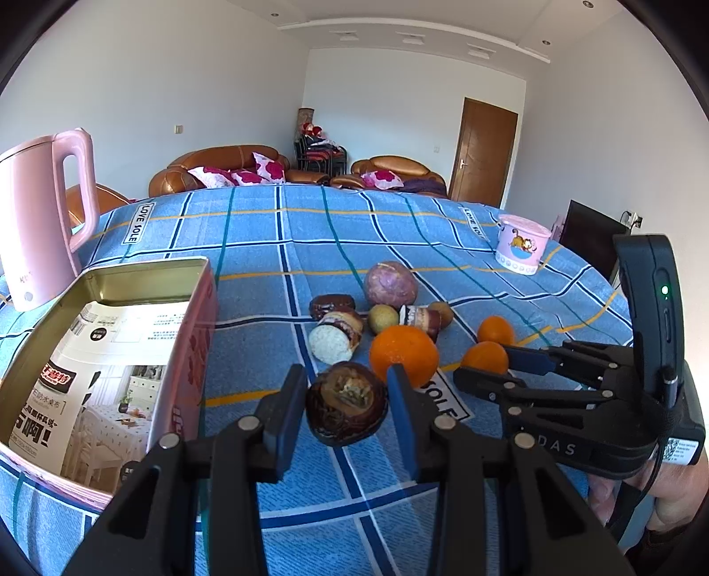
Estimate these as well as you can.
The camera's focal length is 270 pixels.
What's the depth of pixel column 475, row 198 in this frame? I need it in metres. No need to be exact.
3.69 m

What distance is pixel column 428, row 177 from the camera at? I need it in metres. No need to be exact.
3.36 m

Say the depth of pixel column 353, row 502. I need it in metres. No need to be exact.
0.11 m

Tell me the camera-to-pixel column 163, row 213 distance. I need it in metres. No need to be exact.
0.34 m

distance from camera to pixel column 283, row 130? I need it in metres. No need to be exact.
3.43 m

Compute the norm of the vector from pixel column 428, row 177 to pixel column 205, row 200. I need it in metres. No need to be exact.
3.64 m

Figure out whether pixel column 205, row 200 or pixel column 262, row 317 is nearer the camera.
pixel column 262, row 317

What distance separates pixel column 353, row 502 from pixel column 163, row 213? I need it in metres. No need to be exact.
0.44 m

